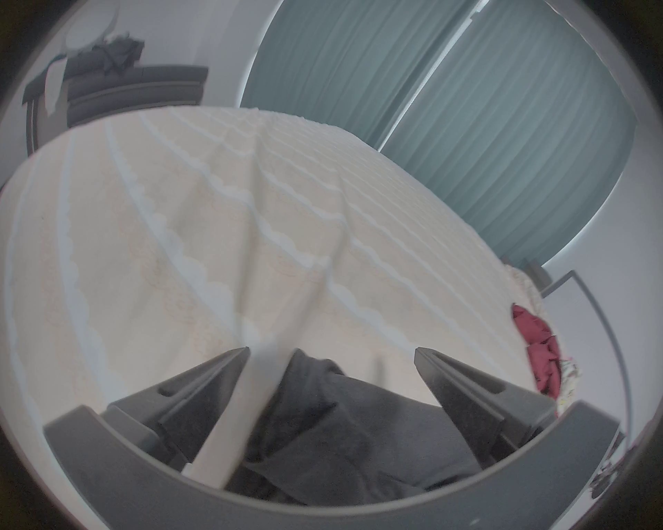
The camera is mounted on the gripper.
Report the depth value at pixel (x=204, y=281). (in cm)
The camera is 9.7 centimeters from pixel (x=204, y=281).

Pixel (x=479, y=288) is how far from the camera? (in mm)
The camera is 336 millimeters from pixel (x=479, y=288).

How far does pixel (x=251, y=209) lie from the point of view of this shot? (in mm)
Looks like 147 millimeters.

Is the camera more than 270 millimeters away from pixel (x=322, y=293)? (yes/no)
No.

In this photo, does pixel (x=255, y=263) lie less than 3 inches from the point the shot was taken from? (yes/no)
No.

